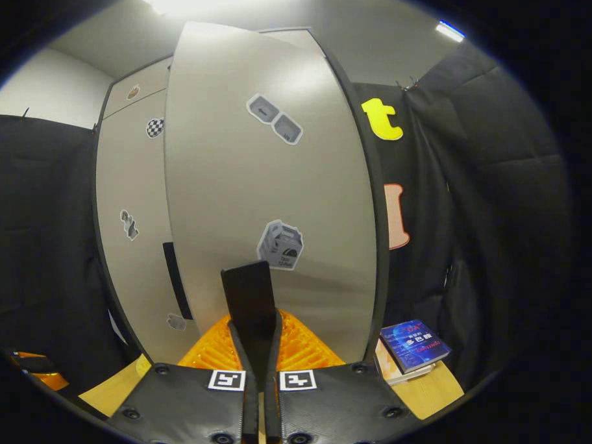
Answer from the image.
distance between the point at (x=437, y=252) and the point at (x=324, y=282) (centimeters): 87.5
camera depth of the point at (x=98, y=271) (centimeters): 66.3
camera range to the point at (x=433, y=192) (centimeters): 84.2
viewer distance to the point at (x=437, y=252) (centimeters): 83.4
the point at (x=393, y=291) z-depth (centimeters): 89.4
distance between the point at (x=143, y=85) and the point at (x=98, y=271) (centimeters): 100.4
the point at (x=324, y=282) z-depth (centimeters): 26.3
